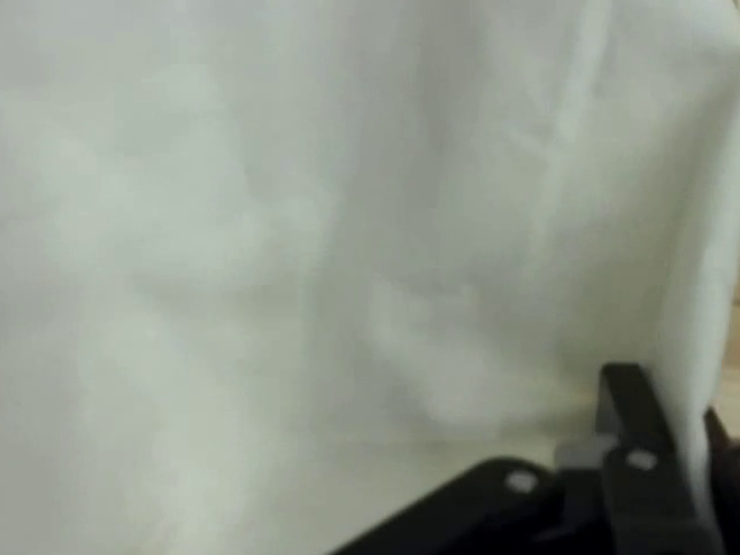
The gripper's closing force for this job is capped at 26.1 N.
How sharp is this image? The image is soft and blurry, with little fine detail visible.
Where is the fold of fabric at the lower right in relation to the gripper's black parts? The fold of fabric is between the gripper's black parts.
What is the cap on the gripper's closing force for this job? 26.1 N
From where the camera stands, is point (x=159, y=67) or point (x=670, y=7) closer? point (x=670, y=7)
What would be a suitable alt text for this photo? A black gripper at the edge of a pale, softly creased cloth that fills most of the view.
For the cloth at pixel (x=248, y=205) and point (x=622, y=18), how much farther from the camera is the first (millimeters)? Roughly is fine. 33
